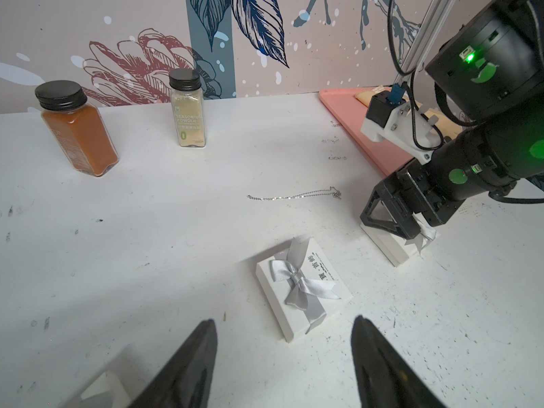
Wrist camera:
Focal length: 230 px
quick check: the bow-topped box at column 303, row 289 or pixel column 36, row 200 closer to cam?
The bow-topped box at column 303, row 289
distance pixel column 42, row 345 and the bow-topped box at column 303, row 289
9.2 inches
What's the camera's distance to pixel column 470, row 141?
7.8 inches
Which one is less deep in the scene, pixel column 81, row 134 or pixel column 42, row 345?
Pixel column 42, row 345
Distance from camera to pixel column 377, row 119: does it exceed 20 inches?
No
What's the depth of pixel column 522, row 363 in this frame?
9.6 inches
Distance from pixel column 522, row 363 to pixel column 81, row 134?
22.4 inches
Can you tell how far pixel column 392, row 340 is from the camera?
9.6 inches
